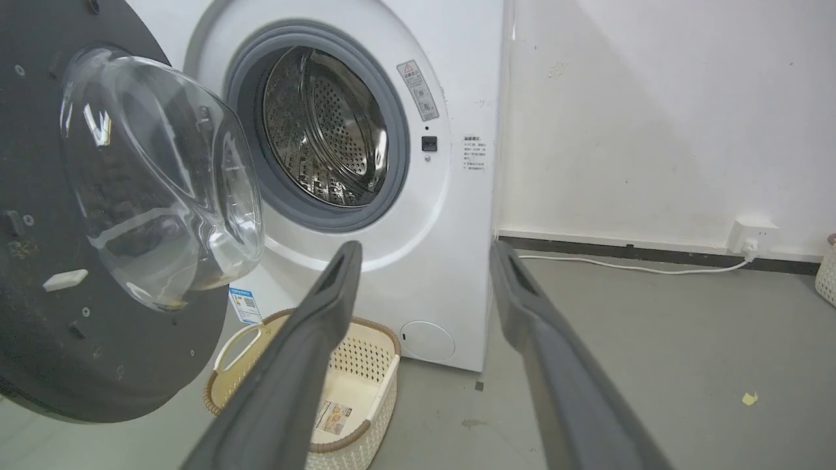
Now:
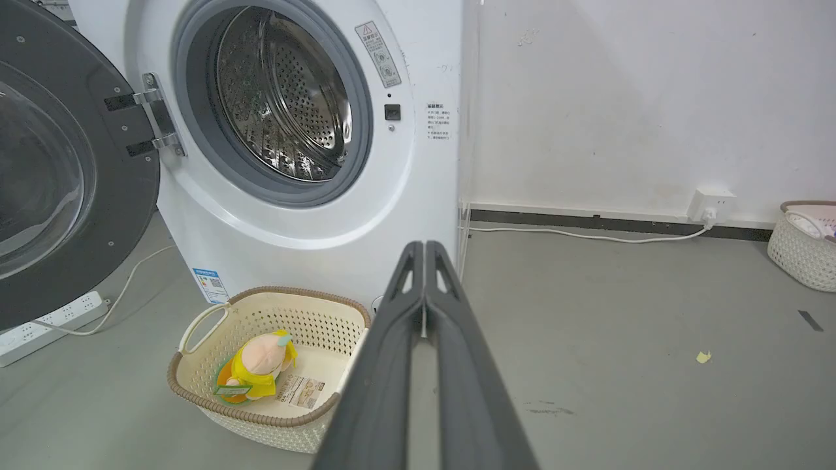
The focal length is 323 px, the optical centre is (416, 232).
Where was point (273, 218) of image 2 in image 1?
[308, 241]
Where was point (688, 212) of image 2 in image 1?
[727, 243]
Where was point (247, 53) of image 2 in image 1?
[291, 87]
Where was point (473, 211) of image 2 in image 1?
[501, 238]
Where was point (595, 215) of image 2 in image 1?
[629, 245]
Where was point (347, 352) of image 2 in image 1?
[375, 379]
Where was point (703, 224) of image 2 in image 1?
[743, 256]
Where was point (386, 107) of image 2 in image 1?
[424, 139]
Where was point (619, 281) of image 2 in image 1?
[656, 314]
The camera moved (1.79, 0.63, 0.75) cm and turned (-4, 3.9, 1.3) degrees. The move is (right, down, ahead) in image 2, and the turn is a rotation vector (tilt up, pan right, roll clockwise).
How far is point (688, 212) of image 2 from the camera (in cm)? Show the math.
In image 1: (727, 243)
Lens distortion: too large to triangulate
Depth by eye ≈ 93.6 cm
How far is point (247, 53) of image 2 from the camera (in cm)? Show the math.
In image 1: (291, 87)
Lens distortion: small
Corrected for the turn = (291, 87) rotated by (4, -3.9, -1.3) degrees = (256, 57)
Parallax in x = 256 - 247 = 9 px, too small to triangulate
Depth by eye ≈ 61.2 cm
